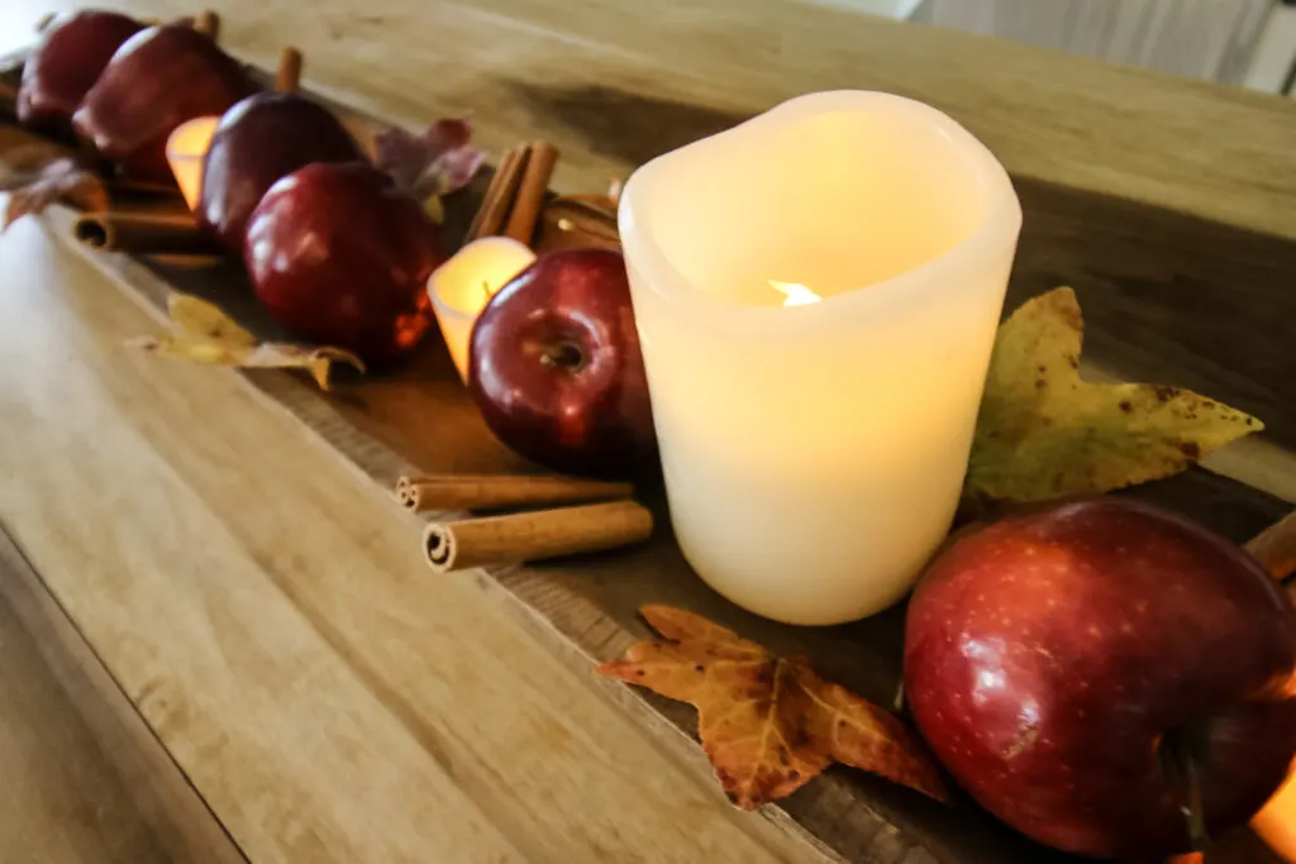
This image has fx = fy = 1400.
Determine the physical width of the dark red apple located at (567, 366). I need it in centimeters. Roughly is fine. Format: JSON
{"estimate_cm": 6}

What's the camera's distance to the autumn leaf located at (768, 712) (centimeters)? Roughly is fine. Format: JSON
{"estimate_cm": 34}

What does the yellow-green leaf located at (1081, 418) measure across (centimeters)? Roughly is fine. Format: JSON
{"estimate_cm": 7}

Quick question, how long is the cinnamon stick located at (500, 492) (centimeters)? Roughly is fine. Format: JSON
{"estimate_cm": 7}

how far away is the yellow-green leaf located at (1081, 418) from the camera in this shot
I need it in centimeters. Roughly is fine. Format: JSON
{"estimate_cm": 38}

